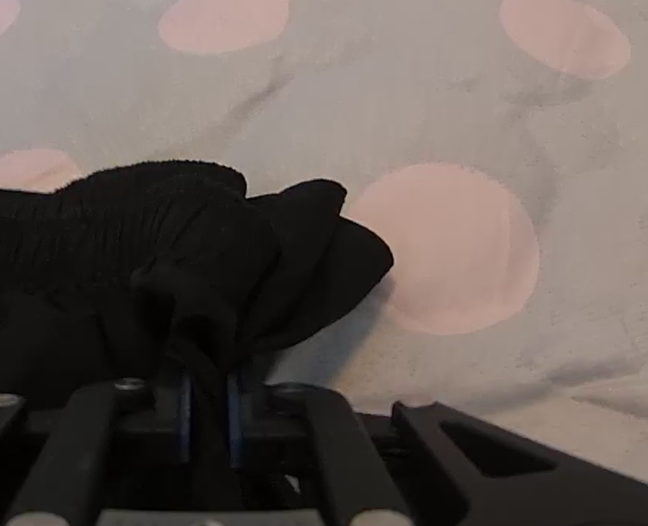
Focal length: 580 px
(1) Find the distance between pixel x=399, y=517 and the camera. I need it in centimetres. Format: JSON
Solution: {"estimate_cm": 6.2}
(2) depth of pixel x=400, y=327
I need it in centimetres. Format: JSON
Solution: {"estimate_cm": 19.2}
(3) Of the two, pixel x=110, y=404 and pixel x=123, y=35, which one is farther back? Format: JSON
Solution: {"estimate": "pixel x=123, y=35"}
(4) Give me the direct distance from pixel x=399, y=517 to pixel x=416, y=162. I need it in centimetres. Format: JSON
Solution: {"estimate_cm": 18.1}
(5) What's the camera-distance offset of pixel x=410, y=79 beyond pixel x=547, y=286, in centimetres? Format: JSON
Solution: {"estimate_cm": 5.9}
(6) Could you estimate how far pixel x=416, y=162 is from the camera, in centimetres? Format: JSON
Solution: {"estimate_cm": 22.8}
